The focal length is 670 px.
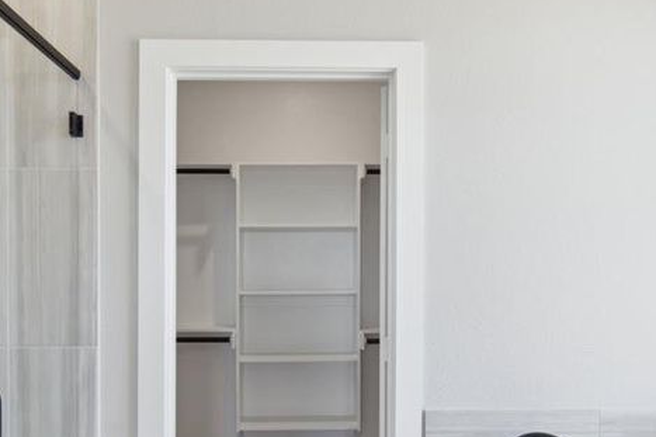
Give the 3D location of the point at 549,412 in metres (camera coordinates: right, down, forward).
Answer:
(0.75, 0.66, 2.23)

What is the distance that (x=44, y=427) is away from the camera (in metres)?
1.90

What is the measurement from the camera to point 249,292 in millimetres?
3783

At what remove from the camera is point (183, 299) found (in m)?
3.92

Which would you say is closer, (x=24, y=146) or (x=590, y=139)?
(x=24, y=146)

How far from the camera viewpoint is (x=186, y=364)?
12.9ft

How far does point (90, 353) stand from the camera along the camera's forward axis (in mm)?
2156

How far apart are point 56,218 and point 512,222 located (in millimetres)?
1478

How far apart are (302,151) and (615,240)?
6.66ft

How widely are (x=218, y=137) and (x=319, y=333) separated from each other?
130 cm

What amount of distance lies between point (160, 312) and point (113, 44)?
2.98 ft

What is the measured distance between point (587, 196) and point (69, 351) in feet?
5.88

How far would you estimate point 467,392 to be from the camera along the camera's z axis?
2.24 m

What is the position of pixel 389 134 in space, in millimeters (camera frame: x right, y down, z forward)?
(214, -289, 2358)

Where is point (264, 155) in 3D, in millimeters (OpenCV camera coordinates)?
(-370, -361, 3915)

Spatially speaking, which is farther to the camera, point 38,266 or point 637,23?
point 637,23

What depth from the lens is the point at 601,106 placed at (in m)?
2.32

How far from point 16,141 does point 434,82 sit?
52.0 inches

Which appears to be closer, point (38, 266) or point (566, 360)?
point (38, 266)

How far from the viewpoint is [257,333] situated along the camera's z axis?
3.87m

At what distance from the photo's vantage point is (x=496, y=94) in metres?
2.31
